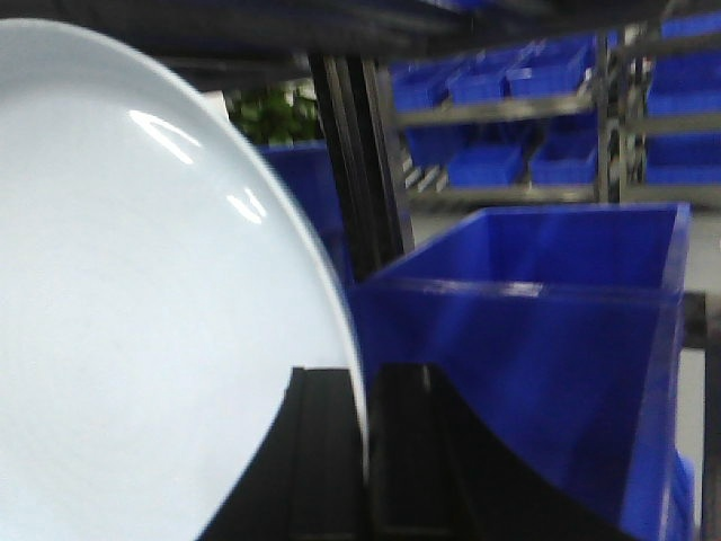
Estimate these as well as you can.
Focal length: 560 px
In the comparison between the point at x=292, y=247 and the blue bin at x=530, y=339, the closer to the camera is the point at x=292, y=247.
Checking the point at x=441, y=476 against the point at x=147, y=123, the one with less depth is the point at x=441, y=476.
Looking at the point at x=339, y=399 and the point at x=206, y=145, the camera sits closer to the point at x=339, y=399.
The point at x=341, y=469 is at a depth of 3.4 inches.
